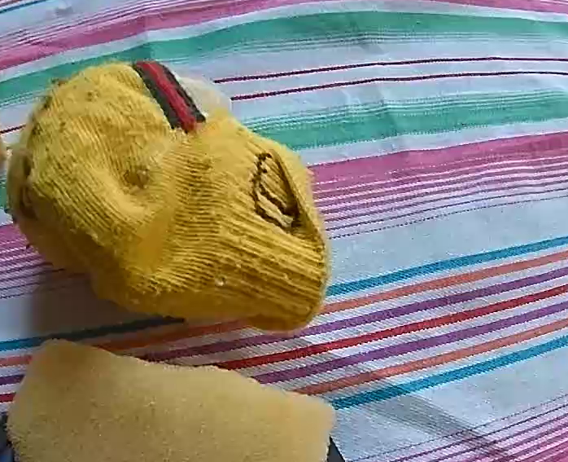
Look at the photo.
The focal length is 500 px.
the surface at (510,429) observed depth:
4.9 in
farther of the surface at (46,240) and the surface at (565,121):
the surface at (565,121)
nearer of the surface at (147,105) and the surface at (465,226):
the surface at (147,105)
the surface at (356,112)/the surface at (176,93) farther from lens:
the surface at (356,112)
